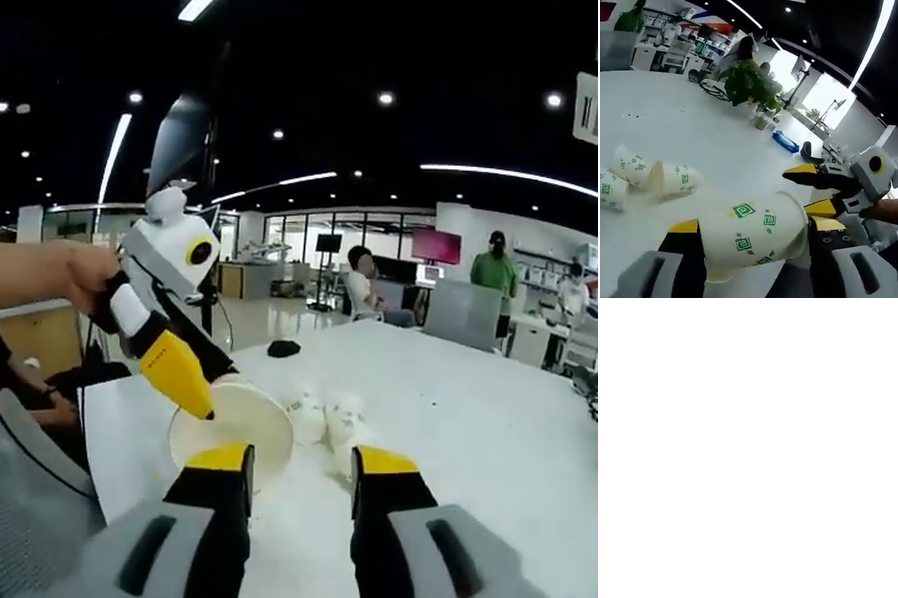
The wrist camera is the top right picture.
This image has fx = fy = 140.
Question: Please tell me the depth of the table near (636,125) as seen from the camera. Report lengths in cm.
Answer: 34.3cm

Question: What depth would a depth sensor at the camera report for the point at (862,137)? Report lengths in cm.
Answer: 413.4cm

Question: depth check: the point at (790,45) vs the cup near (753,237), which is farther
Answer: The point at (790,45)

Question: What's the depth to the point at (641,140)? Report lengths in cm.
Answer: 31.5cm

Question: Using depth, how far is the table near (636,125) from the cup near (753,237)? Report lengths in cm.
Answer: 45.7cm

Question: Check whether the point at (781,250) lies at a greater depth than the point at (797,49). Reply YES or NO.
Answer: NO

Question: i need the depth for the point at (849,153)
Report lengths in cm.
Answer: 421.0cm

